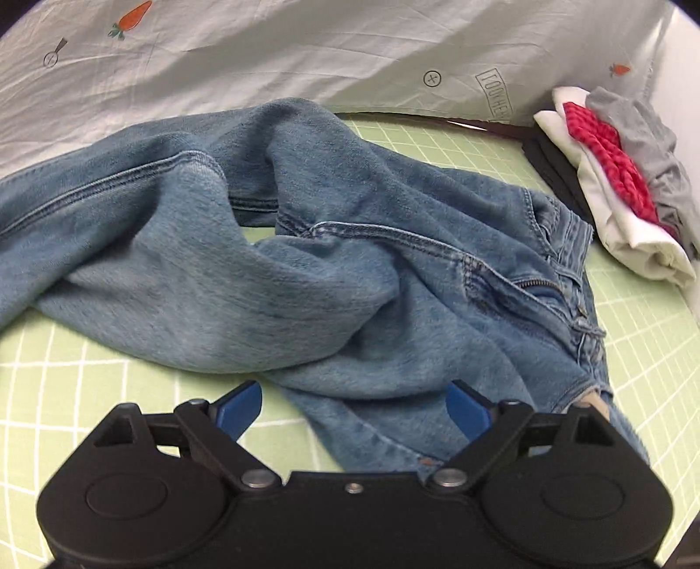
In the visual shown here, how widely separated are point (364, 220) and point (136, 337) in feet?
0.57

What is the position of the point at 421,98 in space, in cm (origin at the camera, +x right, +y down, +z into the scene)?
(9.7, -30.2, 40.8)

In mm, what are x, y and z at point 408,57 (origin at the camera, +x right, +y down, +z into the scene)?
(71, -338, 350)

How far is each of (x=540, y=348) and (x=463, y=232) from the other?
4.15 inches

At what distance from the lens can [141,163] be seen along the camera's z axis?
16.2 centimetres

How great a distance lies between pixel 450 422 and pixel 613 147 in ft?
1.42

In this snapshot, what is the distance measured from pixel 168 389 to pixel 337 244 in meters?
0.14

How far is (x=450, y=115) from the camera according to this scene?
43.6cm

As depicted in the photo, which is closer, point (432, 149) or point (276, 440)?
point (276, 440)

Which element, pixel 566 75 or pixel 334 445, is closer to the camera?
pixel 334 445

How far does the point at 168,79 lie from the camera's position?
1.014ft

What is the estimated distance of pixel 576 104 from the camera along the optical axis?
1.121 ft

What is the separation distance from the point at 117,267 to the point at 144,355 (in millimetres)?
68

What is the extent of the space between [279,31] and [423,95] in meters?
0.23

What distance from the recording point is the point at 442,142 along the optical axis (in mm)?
432

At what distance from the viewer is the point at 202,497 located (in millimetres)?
47

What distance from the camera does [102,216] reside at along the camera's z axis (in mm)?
165

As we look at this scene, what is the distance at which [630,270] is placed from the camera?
35.6 cm

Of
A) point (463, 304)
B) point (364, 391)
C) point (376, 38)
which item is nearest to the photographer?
point (364, 391)

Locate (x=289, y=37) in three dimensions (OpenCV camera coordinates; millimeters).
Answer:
(-87, -345, 313)

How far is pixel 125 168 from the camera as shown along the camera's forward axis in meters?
0.16

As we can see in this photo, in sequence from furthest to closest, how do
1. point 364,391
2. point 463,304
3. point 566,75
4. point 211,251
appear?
point 566,75 > point 463,304 > point 364,391 > point 211,251
